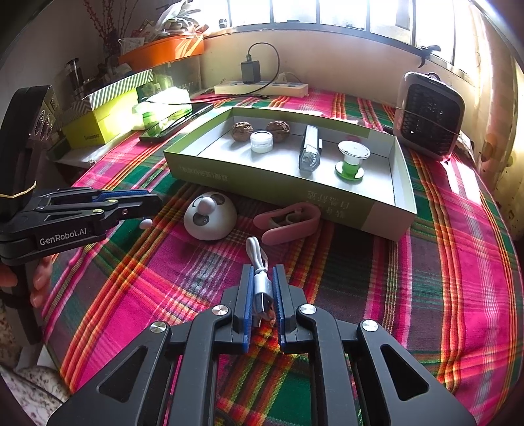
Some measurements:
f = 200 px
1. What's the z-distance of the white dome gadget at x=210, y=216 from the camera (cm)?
Around 15.2 centimetres
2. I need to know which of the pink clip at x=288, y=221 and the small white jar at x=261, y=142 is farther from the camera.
The small white jar
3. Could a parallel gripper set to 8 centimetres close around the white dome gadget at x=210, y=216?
Yes
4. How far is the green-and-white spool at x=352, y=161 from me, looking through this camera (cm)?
Around 18.4 centimetres
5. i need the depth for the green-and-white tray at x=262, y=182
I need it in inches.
Around 6.3 inches
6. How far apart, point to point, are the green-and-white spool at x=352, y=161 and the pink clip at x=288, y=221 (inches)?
Around 3.9 inches
